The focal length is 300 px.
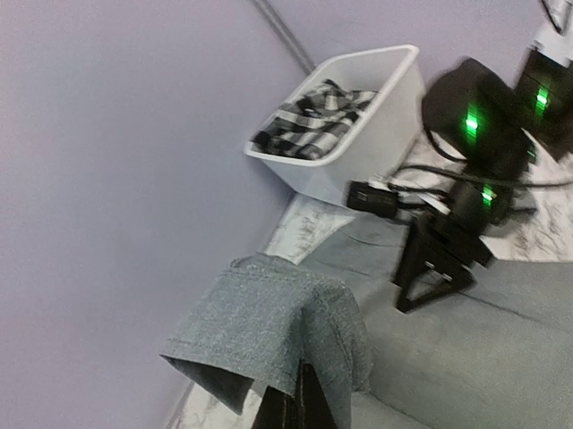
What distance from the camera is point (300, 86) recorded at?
0.735 m

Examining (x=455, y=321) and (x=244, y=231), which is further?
(x=244, y=231)

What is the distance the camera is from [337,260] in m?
0.523

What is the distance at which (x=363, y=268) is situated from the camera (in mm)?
483

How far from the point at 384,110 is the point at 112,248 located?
520mm

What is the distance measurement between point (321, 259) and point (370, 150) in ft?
0.693

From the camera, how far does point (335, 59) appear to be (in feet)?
2.186

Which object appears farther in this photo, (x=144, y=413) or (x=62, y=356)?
(x=144, y=413)

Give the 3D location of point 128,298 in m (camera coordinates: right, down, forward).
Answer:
(-0.296, 0.140, 0.480)

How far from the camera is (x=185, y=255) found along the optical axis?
557mm

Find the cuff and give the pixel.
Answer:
[269,325]

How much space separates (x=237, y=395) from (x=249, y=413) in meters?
0.394

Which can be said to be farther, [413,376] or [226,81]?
[226,81]

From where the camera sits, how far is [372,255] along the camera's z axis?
1.604 feet

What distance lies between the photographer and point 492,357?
28.5 cm

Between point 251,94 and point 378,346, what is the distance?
562 millimetres

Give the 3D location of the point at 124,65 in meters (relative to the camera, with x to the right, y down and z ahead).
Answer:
(-0.301, -0.278, 0.435)

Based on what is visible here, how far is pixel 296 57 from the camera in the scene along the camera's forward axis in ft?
2.345
